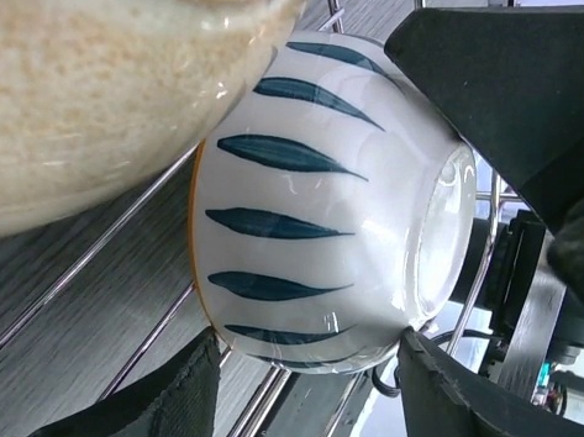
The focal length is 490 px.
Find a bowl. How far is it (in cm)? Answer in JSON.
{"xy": [333, 184], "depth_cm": 10.9}
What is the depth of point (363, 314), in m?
0.122
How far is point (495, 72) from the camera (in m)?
0.123
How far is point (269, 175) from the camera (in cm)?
11.2
